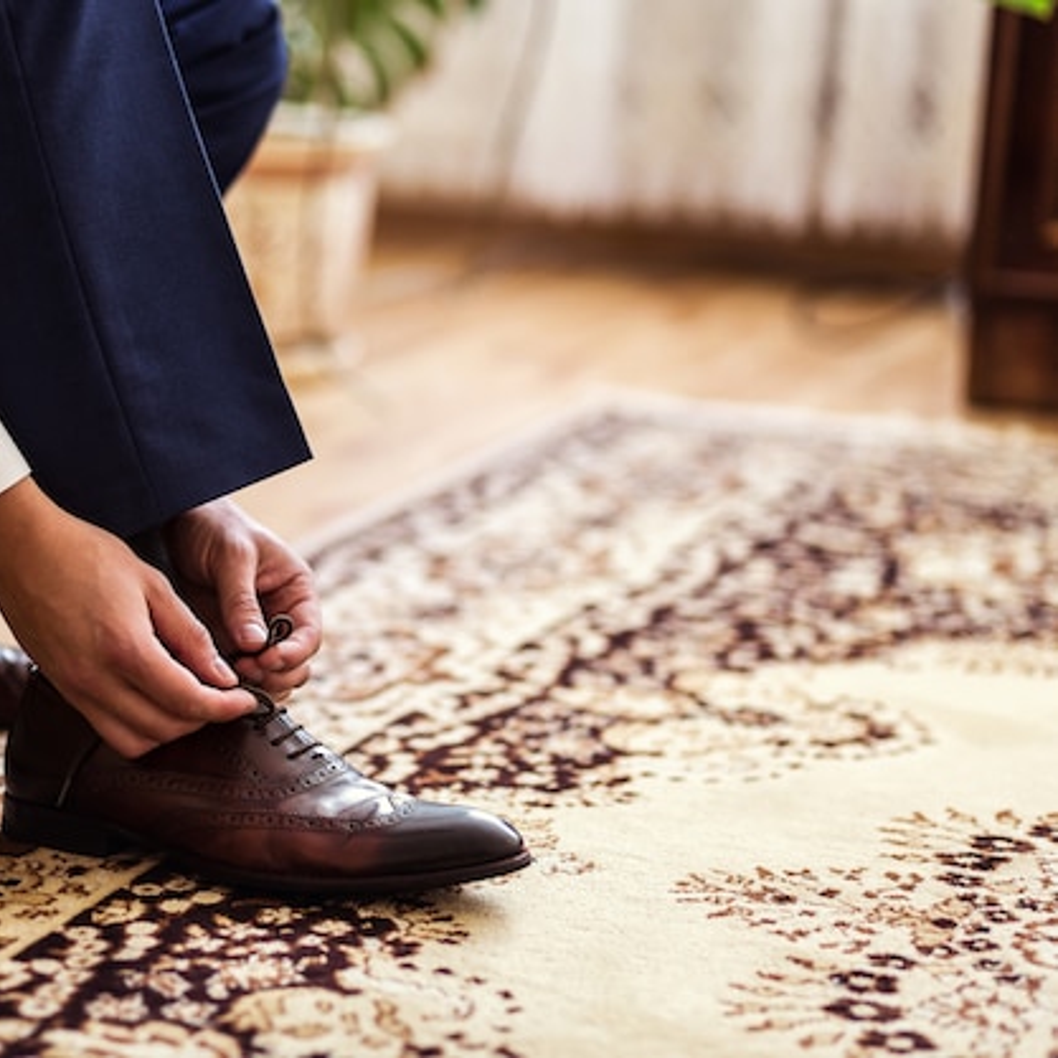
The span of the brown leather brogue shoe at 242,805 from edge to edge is 0.3ft.
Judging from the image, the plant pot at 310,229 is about 0.9ft long.
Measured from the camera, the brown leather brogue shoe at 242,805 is 5.4ft away.
